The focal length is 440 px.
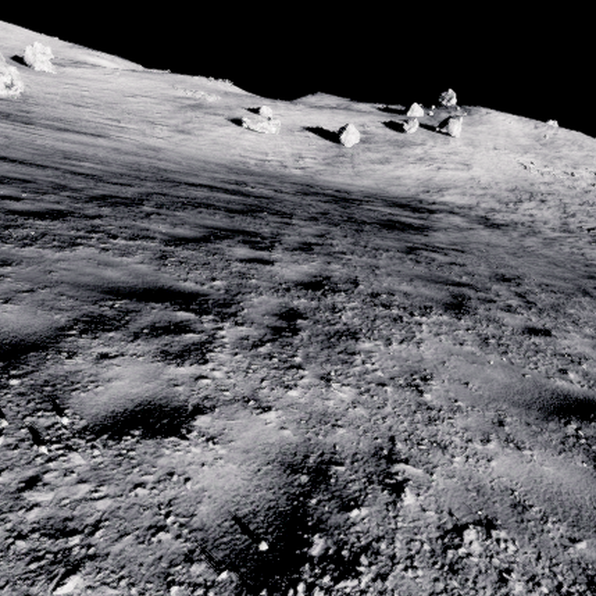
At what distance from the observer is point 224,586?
1910 mm

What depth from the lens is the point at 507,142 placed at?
60576 millimetres

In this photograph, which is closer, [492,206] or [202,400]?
[202,400]

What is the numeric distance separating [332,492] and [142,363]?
1580 mm

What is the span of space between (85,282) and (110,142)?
869 inches

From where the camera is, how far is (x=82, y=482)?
85.1 inches

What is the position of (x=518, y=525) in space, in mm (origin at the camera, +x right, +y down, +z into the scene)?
(1241, 1276, 2740)

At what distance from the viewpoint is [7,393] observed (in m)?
2.54

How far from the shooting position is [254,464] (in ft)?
8.52

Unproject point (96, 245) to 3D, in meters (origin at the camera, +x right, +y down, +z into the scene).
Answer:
(-2.55, -0.68, 5.41)

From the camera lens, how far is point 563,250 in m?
19.3

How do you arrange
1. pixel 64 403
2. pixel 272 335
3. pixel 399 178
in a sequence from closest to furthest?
pixel 64 403 → pixel 272 335 → pixel 399 178

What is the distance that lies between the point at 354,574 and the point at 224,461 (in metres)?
0.85

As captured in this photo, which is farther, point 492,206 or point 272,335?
point 492,206

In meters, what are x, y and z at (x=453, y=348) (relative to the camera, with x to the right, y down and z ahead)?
(1.71, 0.53, 5.12)

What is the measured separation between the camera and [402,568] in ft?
7.36

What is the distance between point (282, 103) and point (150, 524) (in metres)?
59.5

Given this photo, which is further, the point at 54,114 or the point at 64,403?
the point at 54,114

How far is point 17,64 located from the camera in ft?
135

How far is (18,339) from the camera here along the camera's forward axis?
3041 mm

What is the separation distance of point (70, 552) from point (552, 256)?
1800 centimetres

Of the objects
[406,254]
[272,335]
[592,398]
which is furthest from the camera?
[406,254]

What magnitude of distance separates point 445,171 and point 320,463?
43.4m
